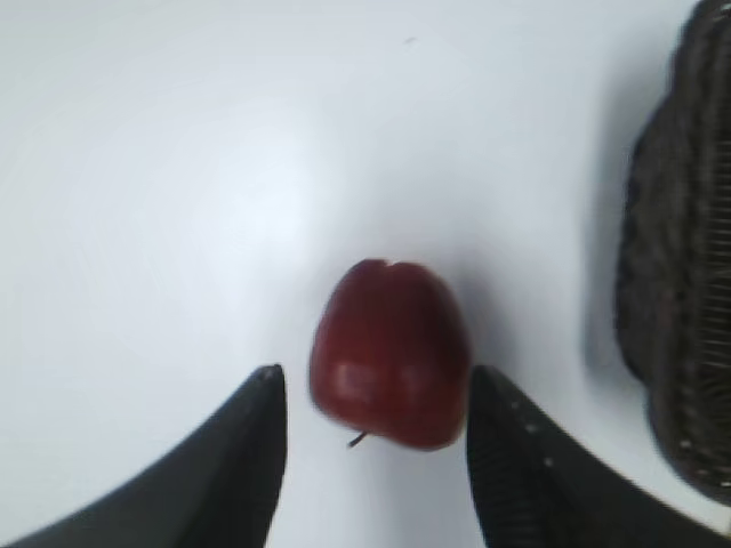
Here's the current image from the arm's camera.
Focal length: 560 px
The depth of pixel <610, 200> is 26.9 cm.
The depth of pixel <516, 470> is 8.5 cm.
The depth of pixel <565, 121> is 26.8 cm.
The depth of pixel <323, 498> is 28.6 cm.
